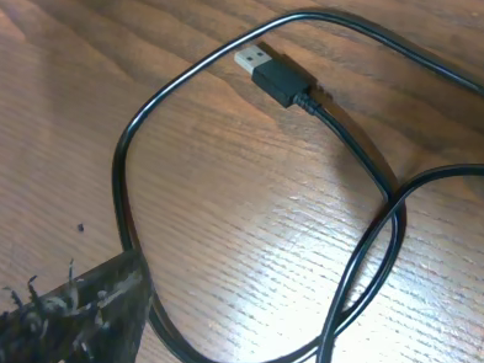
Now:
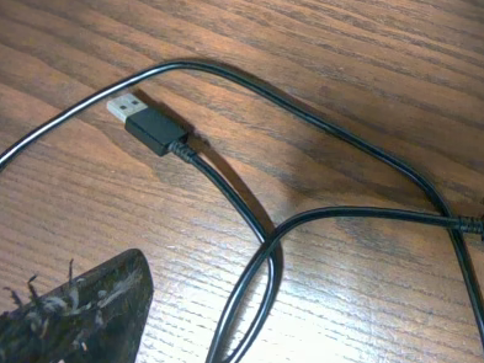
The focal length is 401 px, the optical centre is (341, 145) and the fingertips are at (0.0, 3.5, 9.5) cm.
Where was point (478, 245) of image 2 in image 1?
out of view
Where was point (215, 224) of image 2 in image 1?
[337, 177]
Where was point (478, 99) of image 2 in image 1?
out of view
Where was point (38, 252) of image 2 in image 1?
[176, 196]
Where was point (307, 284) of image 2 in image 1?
[431, 244]
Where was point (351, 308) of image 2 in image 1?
[479, 272]
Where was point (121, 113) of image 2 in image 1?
[248, 65]
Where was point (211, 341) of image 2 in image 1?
[334, 292]
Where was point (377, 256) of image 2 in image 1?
out of view
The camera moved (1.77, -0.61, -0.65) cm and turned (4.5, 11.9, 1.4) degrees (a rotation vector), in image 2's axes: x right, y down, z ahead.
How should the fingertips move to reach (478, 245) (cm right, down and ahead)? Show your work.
In image 1: out of view, so can't triangulate
Estimated depth ≈ 16.0 cm
Right of the camera = (x - centre x) * depth / focal length = (478 - 341) * 16.0 / 401 = 5.5 cm
Down from the camera = (y - centre y) * depth / focal length = (245 - 145) * 16.0 / 401 = 4.0 cm
Offset = (right, down, depth) - fingertips = (5.5, 4.0, 16.0) - (0.0, 3.5, 9.5) = (5.5, 0.5, 6.5) cm
Between the fingers? no
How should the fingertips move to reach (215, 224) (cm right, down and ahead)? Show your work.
In image 1: (337, 177)
Lens distortion: small
With the camera's turn undone = (337, 177) rotated by (-4.5, -11.9, -1.4) degrees = (253, 211)
Parallax in x = 253 - 215 = 38 px
Pixels from centre = 253 - 341 = -88 px
Depth = (focal length * move right - pixels from centre * move ahead) / parallax = (401 * 1.77 - (-88) * (-0.65)) / 38 = (709.77 - 57.2) / 38 = 652.57 / 38 = 17.2 cm
Right of the camera = (x - centre x) * depth / focal length = (215 - 341) * 17.2 / 401 = -5.4 cm
Down from the camera = (y - centre y) * depth / focal length = (224 - 145) * 17.2 / 401 = 3.4 cm
Offset = (right, down, depth) - fingertips = (-5.4, 3.4, 17.2) - (0.0, 3.5, 9.5) = (-5.4, -0.1, 7.7) cm
Between the fingers? no
